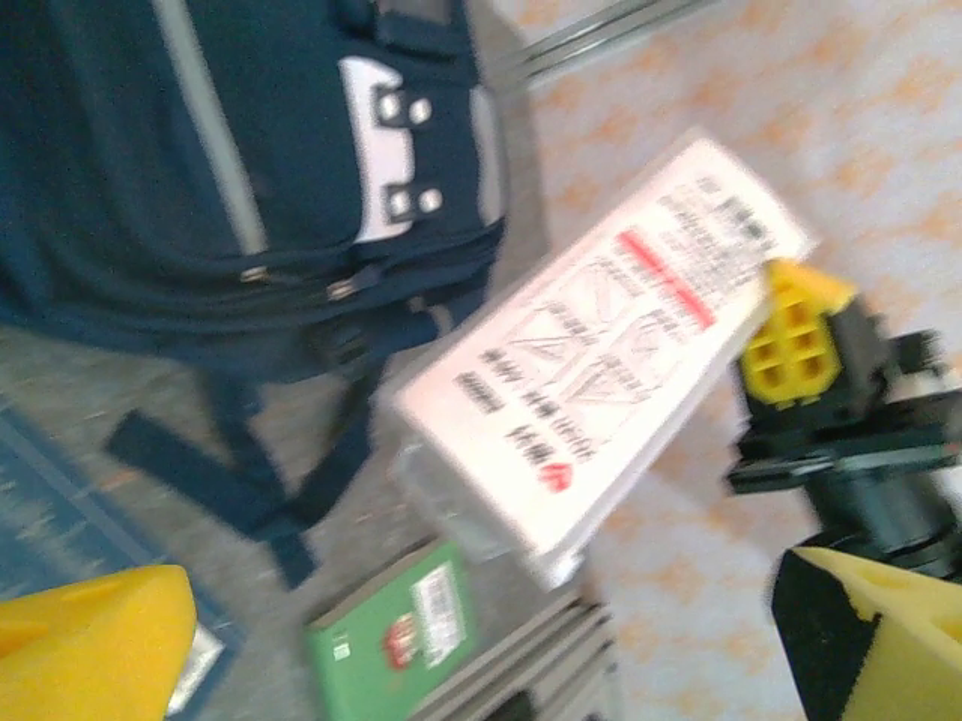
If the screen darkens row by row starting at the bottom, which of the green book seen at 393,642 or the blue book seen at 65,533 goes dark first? the green book
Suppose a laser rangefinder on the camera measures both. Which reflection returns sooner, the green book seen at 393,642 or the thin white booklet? the thin white booklet
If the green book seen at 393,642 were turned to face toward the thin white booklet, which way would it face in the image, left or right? right
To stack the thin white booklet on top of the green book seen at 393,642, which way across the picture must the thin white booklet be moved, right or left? left
